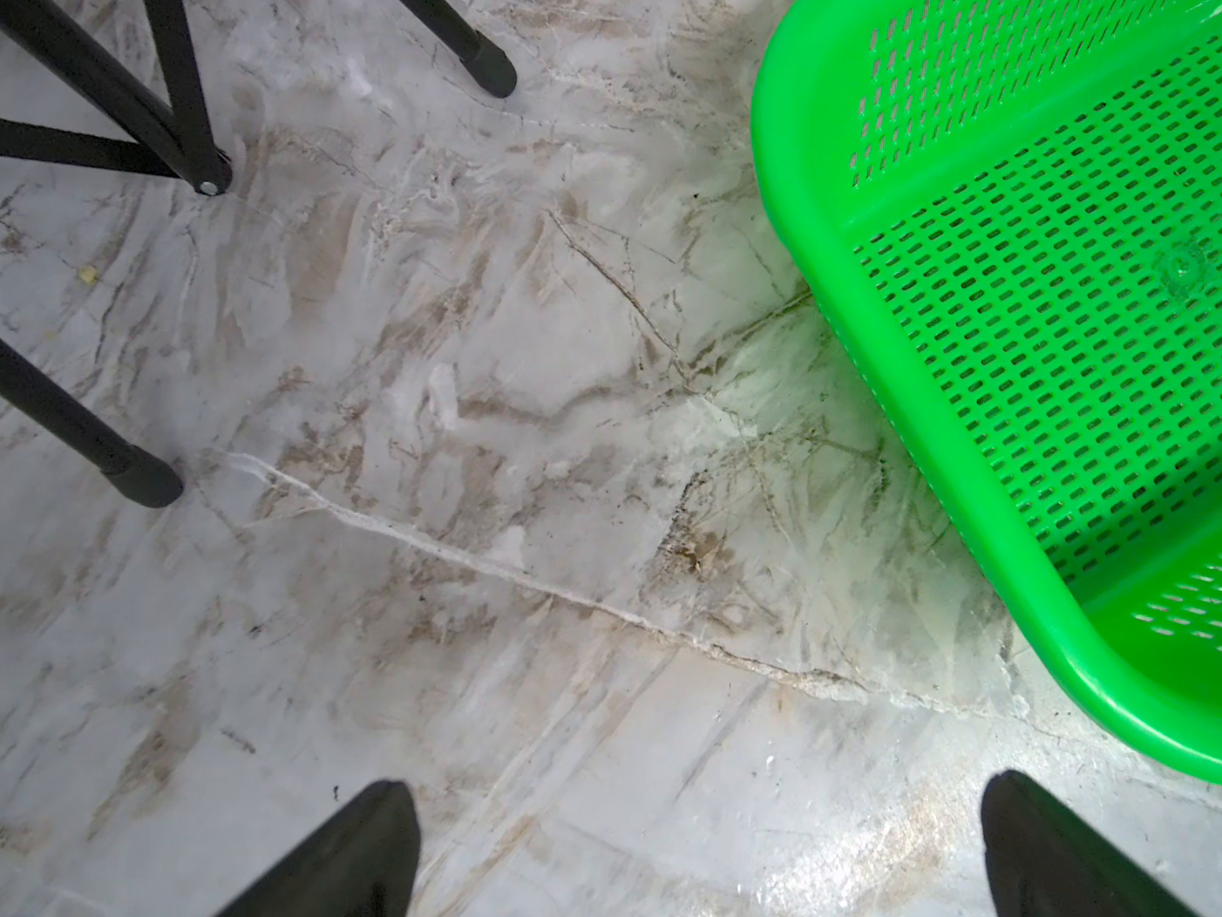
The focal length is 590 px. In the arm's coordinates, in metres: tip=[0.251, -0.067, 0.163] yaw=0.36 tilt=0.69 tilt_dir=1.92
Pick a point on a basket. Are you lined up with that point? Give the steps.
Basket: at (783, 154)
Spot straight below the gripper: (697, 683)
Offset right in the picture ≈ 0.026 m
Offset up in the picture ≈ 0.149 m
Picture right, in the arm's axes = (cos(yaw), sin(yaw)) = (cos(0.36), sin(0.36)) = (0.936, 0.352)
Picture up, in the arm's axes = (-sin(yaw), cos(yaw)) = (-0.352, 0.936)
Move = offset right * picture right + offset up * picture up = 0.026 * (0.936, 0.352) + 0.149 * (-0.352, 0.936) = (-0.028, 0.149) m
Goal = tip + move = (0.251, -0.067) + (-0.028, 0.149) = (0.223, 0.082) m
Distance to move = sqrt((-0.028)^2 + 0.149^2) = 0.152 m
Lined up (within 0.02 m)? 0.152 >= 0.02, so no
